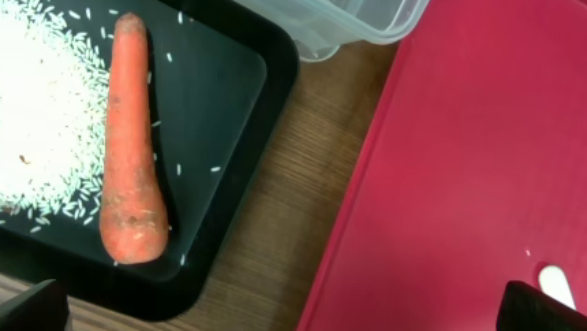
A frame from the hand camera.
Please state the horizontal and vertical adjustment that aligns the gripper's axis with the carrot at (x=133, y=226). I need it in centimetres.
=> It's 8.5 cm left and 7.5 cm down in the gripper's frame.
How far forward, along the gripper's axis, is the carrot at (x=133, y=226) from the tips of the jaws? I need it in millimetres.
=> Close to 130 mm.
